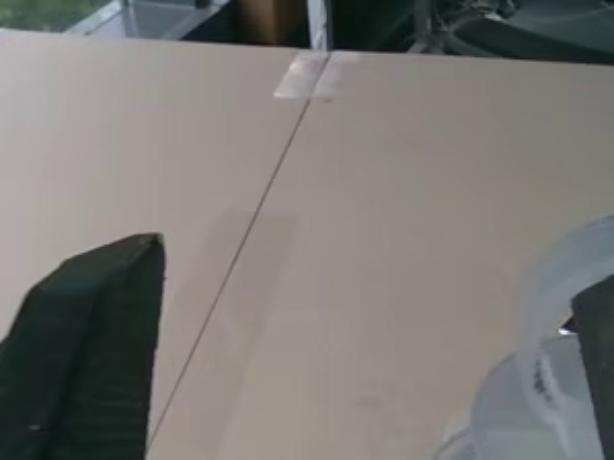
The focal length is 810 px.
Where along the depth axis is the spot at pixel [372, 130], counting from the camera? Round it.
63 cm

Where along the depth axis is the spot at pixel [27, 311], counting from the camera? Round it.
8 cm

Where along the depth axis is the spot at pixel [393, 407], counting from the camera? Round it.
40 cm

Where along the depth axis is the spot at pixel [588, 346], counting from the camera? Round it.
10 cm

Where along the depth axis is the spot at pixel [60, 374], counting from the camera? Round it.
7 cm

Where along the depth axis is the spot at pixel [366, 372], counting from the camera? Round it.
42 cm

